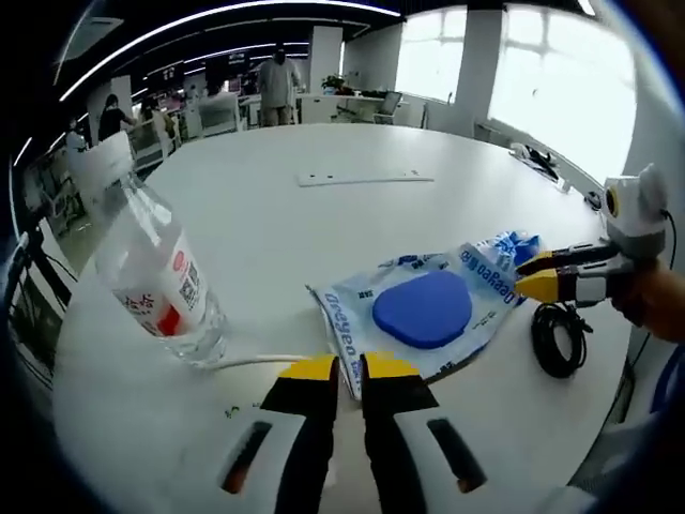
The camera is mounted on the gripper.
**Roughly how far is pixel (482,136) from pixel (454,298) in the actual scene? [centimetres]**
Around 236.1 centimetres.

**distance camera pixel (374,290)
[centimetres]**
I'd say 21.3 centimetres.

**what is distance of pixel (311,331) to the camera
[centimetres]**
Depth: 18.8 centimetres.

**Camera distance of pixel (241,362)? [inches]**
It's about 6.2 inches away.

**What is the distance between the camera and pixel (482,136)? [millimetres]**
Pixel (482,136) sits about 1780 millimetres away.

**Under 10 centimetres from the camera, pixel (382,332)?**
No.

